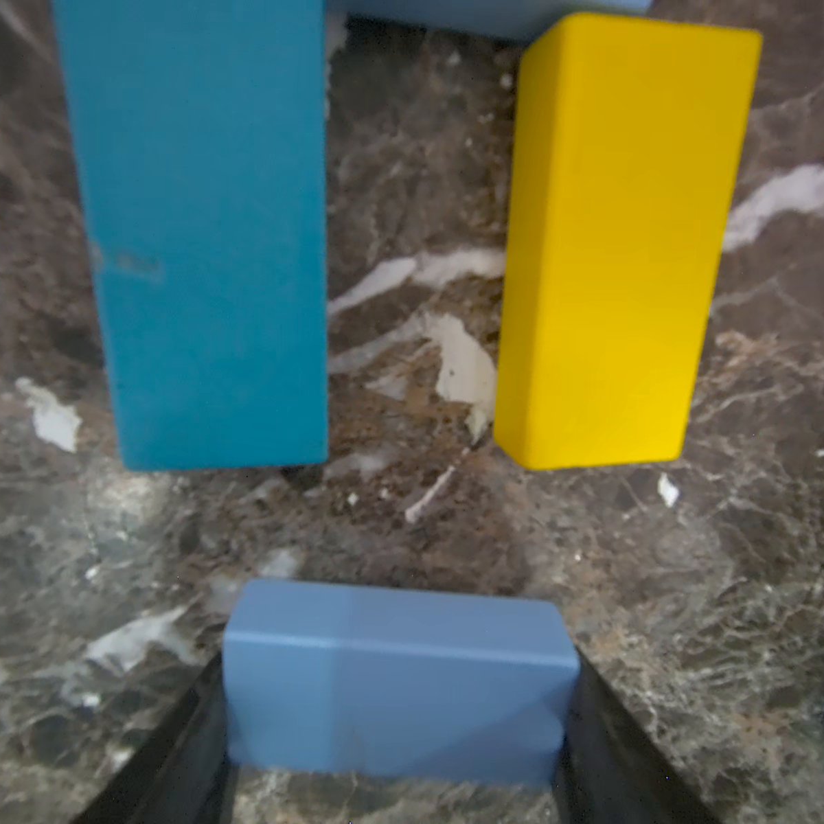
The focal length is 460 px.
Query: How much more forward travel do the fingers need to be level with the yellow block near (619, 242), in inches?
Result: 0.4 in
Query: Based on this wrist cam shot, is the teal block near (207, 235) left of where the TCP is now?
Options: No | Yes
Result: Yes
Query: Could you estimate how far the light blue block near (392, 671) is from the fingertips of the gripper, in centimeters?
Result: 1.9 cm
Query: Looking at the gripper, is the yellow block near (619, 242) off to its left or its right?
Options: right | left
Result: right
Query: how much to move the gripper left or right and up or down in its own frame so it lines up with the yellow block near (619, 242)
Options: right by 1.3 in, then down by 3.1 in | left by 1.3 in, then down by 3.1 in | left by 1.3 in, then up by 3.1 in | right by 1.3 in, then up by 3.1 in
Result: right by 1.3 in, then up by 3.1 in
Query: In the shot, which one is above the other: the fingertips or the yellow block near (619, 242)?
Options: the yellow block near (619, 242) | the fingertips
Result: the yellow block near (619, 242)
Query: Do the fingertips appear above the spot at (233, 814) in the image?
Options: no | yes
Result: yes
